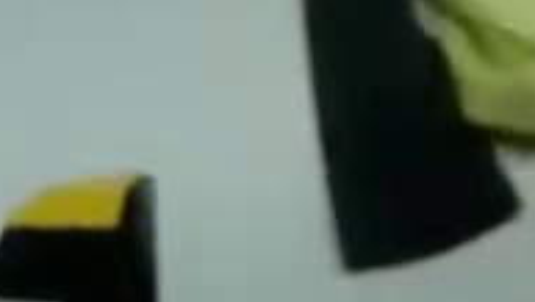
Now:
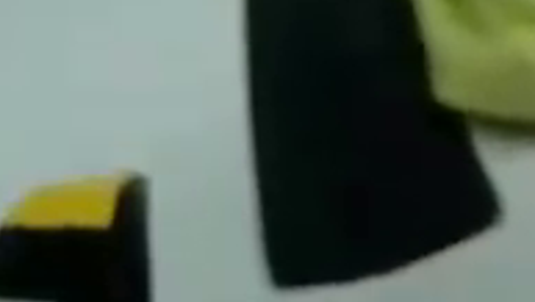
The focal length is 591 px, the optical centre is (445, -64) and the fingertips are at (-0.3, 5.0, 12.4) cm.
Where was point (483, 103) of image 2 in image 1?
[502, 121]
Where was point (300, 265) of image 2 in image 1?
[366, 252]
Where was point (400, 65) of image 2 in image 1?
[436, 93]
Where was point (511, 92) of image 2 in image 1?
[523, 113]
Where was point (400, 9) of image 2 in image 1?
[433, 52]
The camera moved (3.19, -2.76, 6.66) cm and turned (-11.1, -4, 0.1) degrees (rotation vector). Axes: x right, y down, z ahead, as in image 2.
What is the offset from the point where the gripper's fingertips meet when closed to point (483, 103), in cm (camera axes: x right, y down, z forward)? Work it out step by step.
Match in image 1: (502, 121)
Lens distortion: small
Without the rotation = (502, 121) rotated by (11.1, 4, -0.1) degrees = (541, 2)
Shift in y = 2 − 103 = -101 px
Pixels from centre = 2 − (-64) = 66 px
Depth = (focal length × move down − pixels from centre × move ahead) / shift = (591 × (-2.76) − 66 × 6.66) / (-101) = (-1631.16 − 439.56) / (-101) = -2070.72 / (-101) = 20.5 cm
Right of the camera ≈ 1.4 cm
Down from the camera ≈ 6.0 cm
Offset = (right, down, depth) − fingertips = (1.4, 6.0, 20.5) − (-0.3, 5.0, 12.4) = (1.7, 1.0, 8.1) cm
Between the fingers? no
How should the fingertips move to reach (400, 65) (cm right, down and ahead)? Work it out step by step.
Match in image 1: (436, 93)
Lens distortion: small
Without the rotation = (436, 93) rotated by (11.1, 4, -0.1) degrees = (477, -25)
Shift in y = -25 − 65 = -90 px
Pixels from centre = -25 − (-64) = 39 px
Depth = (focal length × move down − pixels from centre × move ahead) / shift = (591 × (-2.76) − 39 × 6.66) / (-90) = (-1631.16 − 259.74) / (-90) = -1890.9 / (-90) = 21.0 cm
Right of the camera = (x − centre x) × depth / focal length = (400 − 445) × 21.0 / 591 = -1.6 cm
Down from the camera = (y − centre y) × depth / focal length = (65 − (-64)) × 21.0 / 591 = 4.6 cm
Offset = (right, down, depth) − fingertips = (-1.6, 4.6, 21.0) − (-0.3, 5.0, 12.4) = (-1.3, -0.4, 8.6) cm
Between the fingers? no
